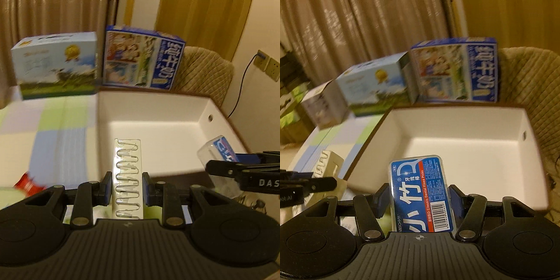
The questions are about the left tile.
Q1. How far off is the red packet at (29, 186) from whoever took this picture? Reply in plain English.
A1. About 10.3 inches.

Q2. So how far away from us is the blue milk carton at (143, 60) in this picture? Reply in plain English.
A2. That's 20.6 inches.

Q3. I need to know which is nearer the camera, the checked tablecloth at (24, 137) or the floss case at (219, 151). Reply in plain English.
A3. I'd say the floss case.

